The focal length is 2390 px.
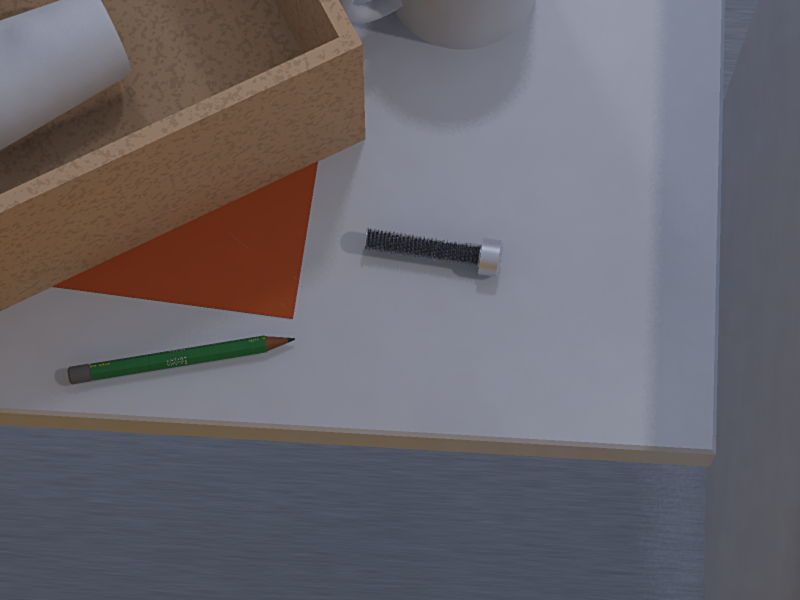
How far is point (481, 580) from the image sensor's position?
6.778 feet

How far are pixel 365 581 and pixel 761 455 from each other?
1.465ft

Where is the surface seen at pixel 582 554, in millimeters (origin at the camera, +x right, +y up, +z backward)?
(159, -221, -2073)

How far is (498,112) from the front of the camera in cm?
123.2

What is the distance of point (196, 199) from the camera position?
1.189 metres

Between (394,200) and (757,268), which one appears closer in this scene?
(394,200)

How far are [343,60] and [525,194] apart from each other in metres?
0.146

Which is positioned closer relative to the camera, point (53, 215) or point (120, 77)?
point (53, 215)

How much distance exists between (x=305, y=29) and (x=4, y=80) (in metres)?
0.151

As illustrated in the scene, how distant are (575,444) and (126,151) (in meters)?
0.267

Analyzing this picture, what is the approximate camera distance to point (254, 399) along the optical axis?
118.5 cm

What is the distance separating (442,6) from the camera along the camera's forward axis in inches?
47.08

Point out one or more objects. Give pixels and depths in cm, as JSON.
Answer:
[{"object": "bolt", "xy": [439, 249], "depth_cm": 119.5}]

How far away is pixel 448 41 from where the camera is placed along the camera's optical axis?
48.59 inches

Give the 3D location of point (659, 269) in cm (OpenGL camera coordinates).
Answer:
(13.1, 1.5, -120.6)

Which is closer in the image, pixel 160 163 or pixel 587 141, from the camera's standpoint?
pixel 160 163

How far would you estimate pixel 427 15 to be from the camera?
1213 millimetres

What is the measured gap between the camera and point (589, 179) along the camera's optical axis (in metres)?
1.221
